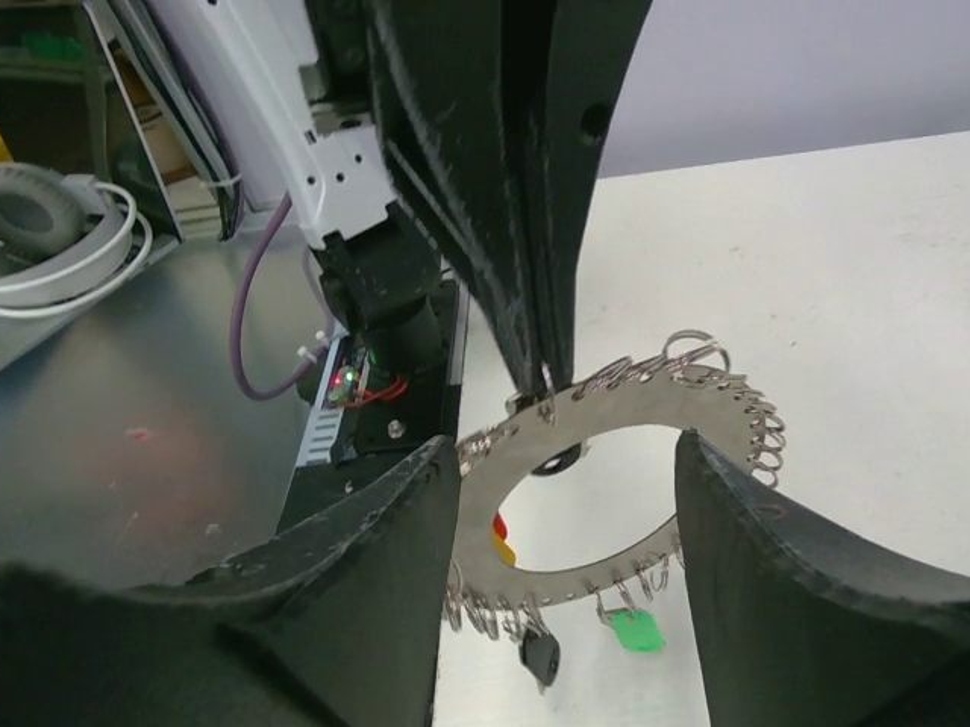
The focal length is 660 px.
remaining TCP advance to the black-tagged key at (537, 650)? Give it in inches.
1.0 inches
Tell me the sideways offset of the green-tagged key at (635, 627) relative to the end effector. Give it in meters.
0.037 meters to the right
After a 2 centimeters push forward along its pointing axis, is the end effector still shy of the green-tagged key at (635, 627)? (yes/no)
Yes
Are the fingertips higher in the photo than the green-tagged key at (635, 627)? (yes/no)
Yes
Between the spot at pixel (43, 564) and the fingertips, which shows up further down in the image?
The spot at pixel (43, 564)
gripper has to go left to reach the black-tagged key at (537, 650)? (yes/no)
Yes
